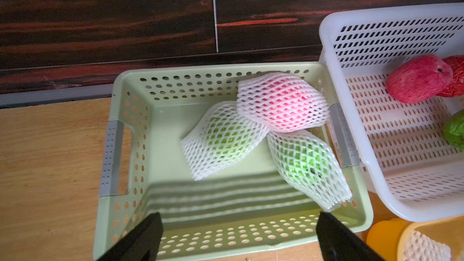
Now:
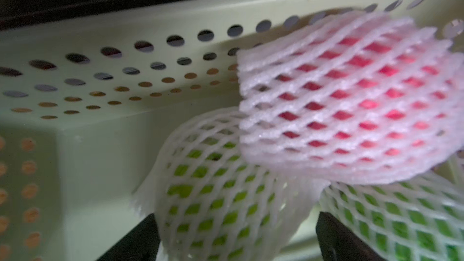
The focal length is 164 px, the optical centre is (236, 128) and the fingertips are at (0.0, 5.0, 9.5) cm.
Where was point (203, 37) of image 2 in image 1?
[228, 74]
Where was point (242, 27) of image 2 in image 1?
[241, 73]
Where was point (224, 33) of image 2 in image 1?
[235, 74]
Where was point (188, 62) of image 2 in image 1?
[220, 83]
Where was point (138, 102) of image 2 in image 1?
[194, 98]
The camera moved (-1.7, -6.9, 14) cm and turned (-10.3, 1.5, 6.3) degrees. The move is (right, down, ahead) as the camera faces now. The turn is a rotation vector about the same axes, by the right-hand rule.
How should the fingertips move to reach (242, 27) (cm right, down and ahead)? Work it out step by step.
In image 1: (241, 73)
Lens distortion: small, but non-square pixels can throw off triangulation
Depth by eye ~ 7.6 cm
Right of the camera ~ 0.3 cm
Down from the camera ~ -4.4 cm
From the fingertips = (right, down, depth) - fingertips = (0.3, -4.4, 7.6) - (0.0, 5.0, 9.5) = (0.3, -9.4, -1.9) cm
If I closed now, would that point be between the fingertips? no
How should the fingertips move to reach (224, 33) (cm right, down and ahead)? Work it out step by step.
In image 1: (235, 74)
Lens distortion: small
Without the rotation = (235, 74) rotated by (10.3, -1.5, -6.3) degrees = (222, 40)
Parallax in y = 40 - 33 = 7 px, too small to triangulate
Depth by eye ~ 7.8 cm
Right of the camera ~ -0.6 cm
Down from the camera ~ -4.3 cm
From the fingertips = (right, down, depth) - fingertips = (-0.6, -4.3, 7.8) - (0.0, 5.0, 9.5) = (-0.6, -9.3, -1.7) cm
If I closed now, would that point be between the fingertips? no
